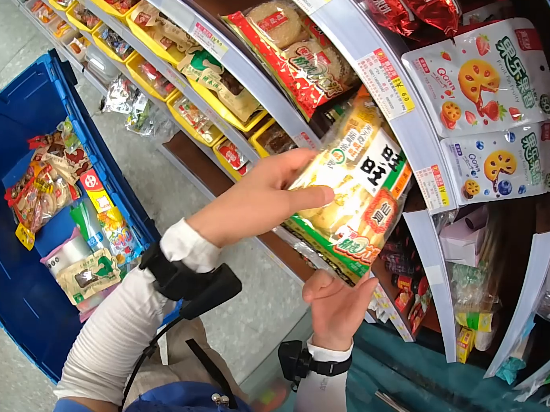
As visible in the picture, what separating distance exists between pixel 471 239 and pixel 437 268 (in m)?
0.107

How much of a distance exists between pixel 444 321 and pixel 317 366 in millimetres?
415

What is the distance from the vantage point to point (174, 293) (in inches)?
7.44

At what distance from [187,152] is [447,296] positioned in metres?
0.905

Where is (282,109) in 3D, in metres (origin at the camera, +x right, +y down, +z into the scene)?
(0.013, -0.137, 0.327)

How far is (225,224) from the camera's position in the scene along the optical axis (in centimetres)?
18.6

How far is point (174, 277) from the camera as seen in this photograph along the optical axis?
0.182 meters

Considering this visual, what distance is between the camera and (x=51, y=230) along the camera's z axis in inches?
17.78

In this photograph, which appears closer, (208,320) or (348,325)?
(348,325)

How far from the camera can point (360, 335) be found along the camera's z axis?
1.097m

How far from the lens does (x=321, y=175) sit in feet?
0.750

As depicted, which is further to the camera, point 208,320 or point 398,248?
point 208,320

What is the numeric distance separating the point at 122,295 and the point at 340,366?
0.287 m

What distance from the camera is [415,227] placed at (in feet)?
1.050

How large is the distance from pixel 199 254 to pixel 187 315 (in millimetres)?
89

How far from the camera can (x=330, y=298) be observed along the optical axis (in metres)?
0.293

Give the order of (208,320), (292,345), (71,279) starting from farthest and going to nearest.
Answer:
1. (208,320)
2. (71,279)
3. (292,345)

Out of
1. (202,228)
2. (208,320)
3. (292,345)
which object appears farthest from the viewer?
(208,320)

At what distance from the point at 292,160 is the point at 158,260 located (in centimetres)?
15.0

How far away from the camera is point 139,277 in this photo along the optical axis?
6.93 inches

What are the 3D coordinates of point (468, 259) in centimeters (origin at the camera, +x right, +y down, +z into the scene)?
(31.6, 7.8, 29.0)

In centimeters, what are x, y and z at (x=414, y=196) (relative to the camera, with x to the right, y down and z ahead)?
(19.5, -1.6, 29.8)
